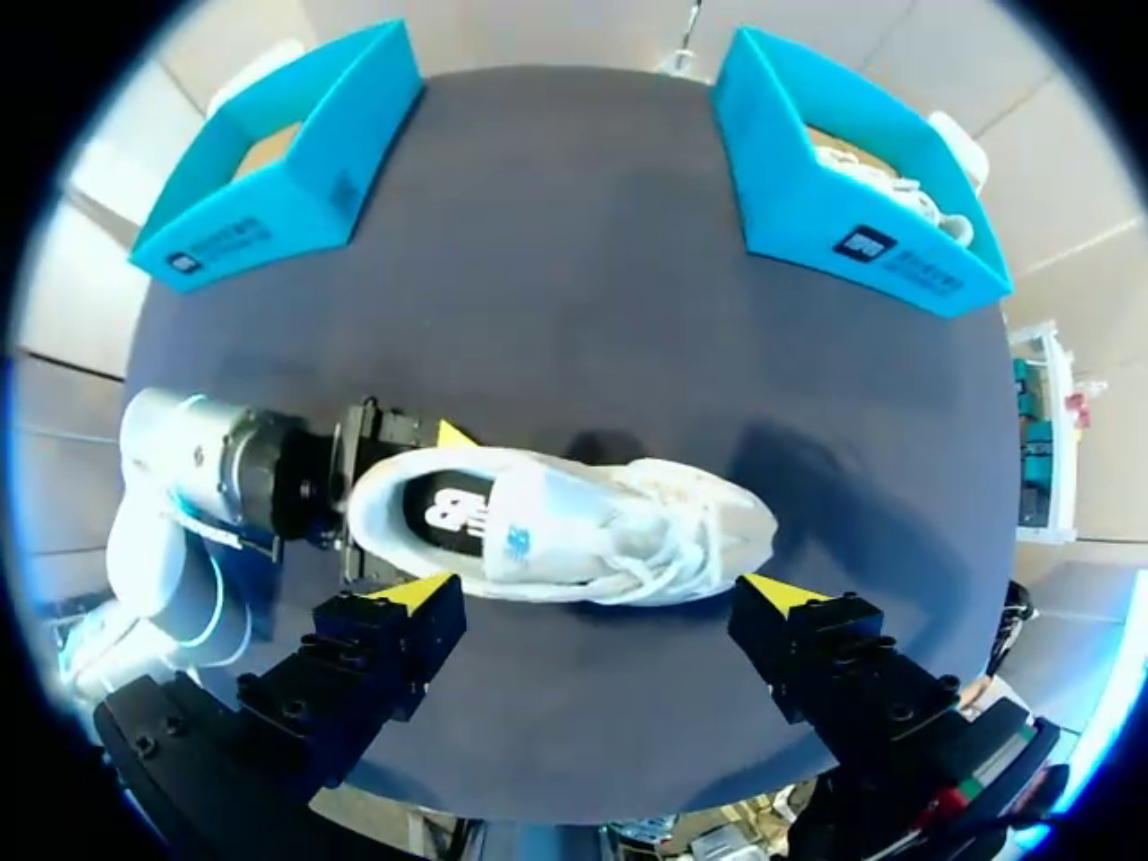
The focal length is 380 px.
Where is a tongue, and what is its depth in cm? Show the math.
Location: (551, 524)
Opposite edges: (487, 522), (663, 528)
Size in the image = √((663 − 487)² + (528 − 522)²) = 176 px
Real size ≈ 9.8 cm
Depth = focal length × real size / size in the image = 380 × 9.8 / 176 = 21.2 cm
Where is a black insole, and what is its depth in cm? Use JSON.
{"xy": [443, 503], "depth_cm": 24.1}
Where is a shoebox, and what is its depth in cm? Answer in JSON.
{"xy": [811, 216], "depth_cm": 24.5}
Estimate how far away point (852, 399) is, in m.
0.324
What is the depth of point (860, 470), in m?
0.320
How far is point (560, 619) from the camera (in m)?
0.285
